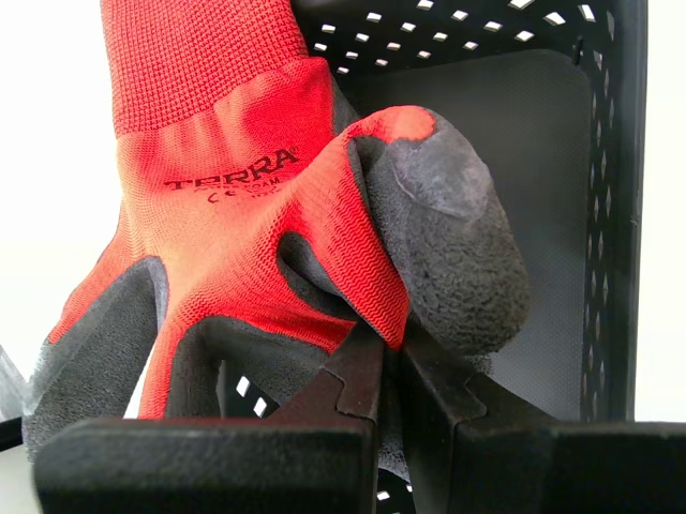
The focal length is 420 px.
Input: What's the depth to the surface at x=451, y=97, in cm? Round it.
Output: 17 cm.
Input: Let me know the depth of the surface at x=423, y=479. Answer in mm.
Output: 73 mm.
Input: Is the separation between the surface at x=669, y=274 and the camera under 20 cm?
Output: Yep.
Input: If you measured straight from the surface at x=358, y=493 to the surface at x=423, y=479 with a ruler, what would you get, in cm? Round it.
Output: 4 cm.
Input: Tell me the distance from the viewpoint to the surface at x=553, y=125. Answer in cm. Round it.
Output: 16 cm.
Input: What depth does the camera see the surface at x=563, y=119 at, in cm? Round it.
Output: 15 cm.
